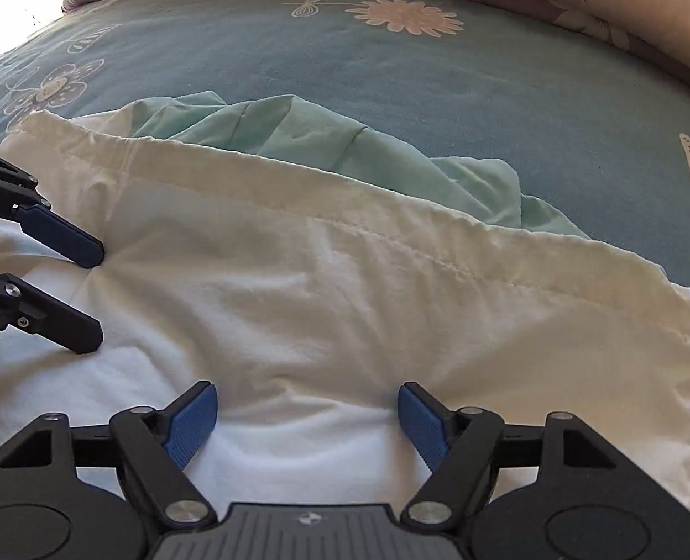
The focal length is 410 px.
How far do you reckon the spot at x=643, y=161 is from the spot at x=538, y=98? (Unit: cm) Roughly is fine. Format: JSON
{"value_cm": 11}
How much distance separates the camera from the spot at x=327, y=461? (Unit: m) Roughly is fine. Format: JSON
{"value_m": 0.13}
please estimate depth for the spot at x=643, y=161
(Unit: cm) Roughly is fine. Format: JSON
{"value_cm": 27}
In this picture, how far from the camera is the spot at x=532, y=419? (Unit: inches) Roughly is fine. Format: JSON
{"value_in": 5}
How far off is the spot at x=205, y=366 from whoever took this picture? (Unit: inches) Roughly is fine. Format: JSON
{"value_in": 6}
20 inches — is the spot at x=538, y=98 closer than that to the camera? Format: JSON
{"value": true}
